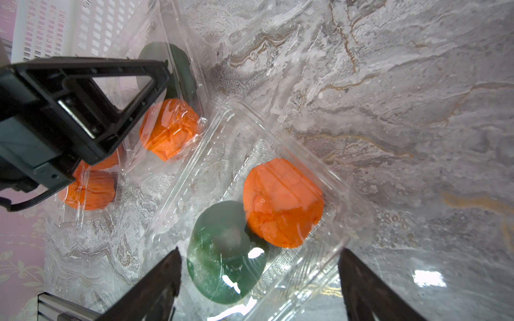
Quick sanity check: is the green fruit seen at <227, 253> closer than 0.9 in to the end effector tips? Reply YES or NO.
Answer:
NO
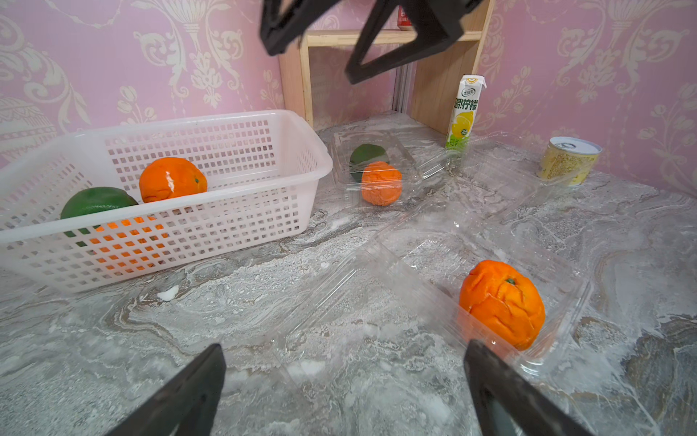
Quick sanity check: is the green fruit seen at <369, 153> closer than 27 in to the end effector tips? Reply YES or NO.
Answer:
YES
